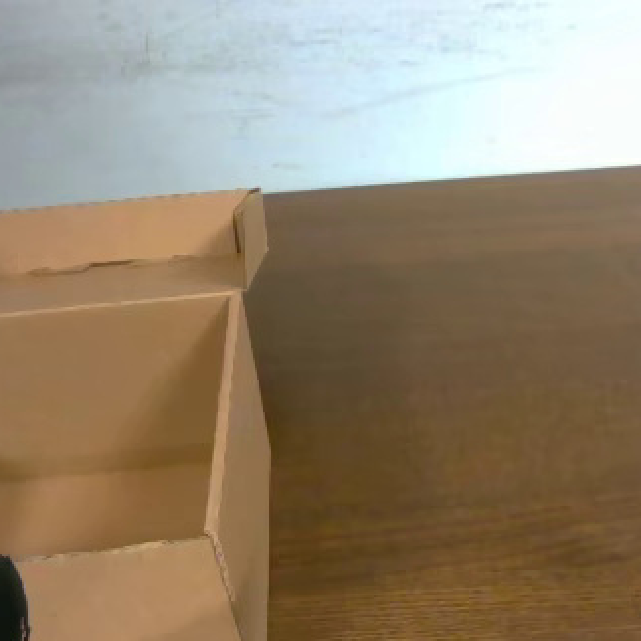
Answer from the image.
Prompt: I need the approach-axis distance from the fingertips to the cardboard @ <6, 408>.
A: 0.191 m B: 0.087 m
Response: A

Prompt: Should the end effector go left or right so it's aligned with the cardboard @ <6, 408>?
A: left B: right
Response: A

